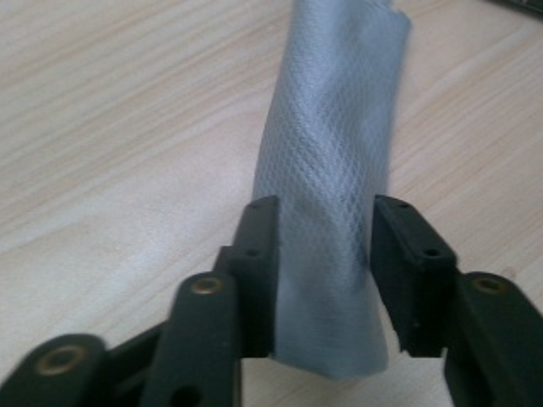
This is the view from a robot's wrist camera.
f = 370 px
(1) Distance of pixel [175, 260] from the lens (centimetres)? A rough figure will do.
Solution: 14 cm or so.
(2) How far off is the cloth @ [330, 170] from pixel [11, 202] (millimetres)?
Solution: Just about 121 mm.
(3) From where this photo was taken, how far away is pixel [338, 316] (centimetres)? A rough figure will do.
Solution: Estimated at 9 cm.
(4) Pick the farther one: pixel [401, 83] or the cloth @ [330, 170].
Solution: Pixel [401, 83] is the more distant one.
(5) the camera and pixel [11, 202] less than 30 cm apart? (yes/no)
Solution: Yes
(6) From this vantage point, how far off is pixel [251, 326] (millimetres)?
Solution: Depth: 73 mm.
